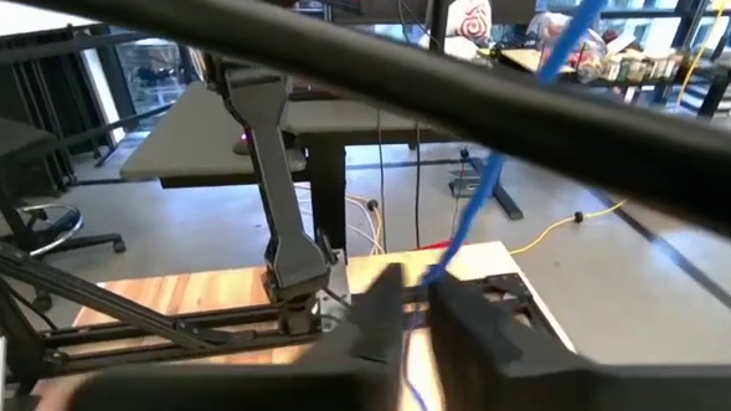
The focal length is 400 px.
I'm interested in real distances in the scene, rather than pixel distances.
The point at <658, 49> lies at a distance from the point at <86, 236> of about 3.0 meters.
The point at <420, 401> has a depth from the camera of 0.5 meters.
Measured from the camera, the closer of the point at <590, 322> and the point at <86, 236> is the point at <590, 322>.
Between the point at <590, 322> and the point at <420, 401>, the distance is 1.4 meters.
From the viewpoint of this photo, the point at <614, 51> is 1.9 meters away.
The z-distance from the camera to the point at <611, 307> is 1.7 meters.
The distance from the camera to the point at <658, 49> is 1.9 meters.
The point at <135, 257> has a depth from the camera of 1.9 meters.
